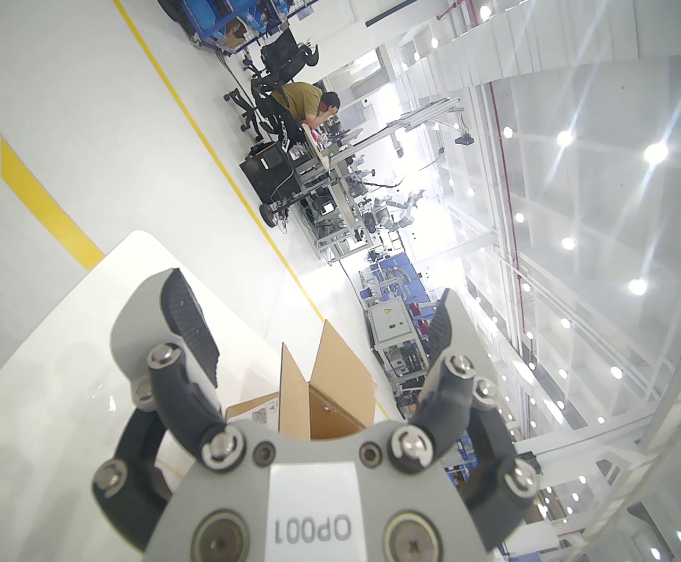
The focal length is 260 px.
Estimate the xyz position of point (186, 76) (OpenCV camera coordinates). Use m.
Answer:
(-1.204, -1.760, 2.131)

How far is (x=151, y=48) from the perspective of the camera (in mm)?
1735

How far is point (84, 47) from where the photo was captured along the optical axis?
1138 millimetres

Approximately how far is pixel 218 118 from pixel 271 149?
2.015 ft

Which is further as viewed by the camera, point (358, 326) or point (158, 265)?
point (358, 326)

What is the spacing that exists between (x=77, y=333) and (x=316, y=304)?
2.780 meters

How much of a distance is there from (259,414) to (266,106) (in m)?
3.409

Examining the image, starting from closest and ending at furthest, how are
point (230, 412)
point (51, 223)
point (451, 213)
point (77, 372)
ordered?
point (77, 372), point (230, 412), point (51, 223), point (451, 213)

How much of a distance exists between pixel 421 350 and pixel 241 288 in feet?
13.563

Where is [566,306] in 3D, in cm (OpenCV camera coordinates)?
(431.6, 53.0, 429.5)

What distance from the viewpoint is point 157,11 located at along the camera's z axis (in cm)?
200.2

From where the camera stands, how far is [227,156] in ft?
7.598

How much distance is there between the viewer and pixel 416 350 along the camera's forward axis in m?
4.966

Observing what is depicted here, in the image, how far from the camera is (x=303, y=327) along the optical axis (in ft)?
8.026

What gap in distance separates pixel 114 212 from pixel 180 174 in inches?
24.93

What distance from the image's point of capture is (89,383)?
27.2cm

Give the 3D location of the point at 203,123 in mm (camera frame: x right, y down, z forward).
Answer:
(-1018, -1297, 2110)

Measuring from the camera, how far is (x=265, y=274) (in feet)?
7.050

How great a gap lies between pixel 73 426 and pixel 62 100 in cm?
144.4

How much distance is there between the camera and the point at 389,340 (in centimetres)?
478.3

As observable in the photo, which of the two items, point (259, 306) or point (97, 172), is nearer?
point (97, 172)

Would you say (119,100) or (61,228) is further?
(119,100)

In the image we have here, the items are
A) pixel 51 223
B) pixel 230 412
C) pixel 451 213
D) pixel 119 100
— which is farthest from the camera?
pixel 451 213
